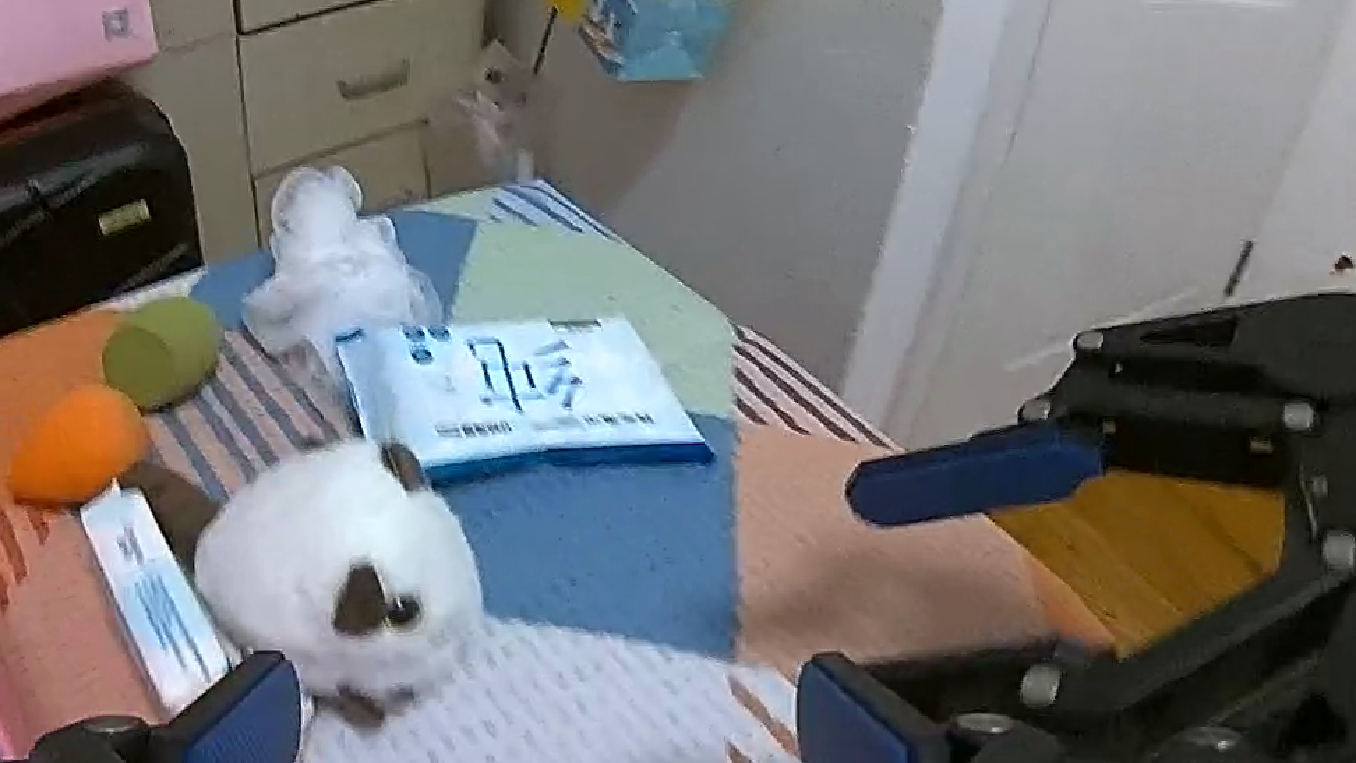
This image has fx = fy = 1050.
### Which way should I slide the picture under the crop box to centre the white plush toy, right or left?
right

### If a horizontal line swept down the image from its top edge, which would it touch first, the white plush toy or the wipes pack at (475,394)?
the wipes pack

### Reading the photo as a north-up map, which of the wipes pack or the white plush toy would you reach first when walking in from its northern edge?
the wipes pack

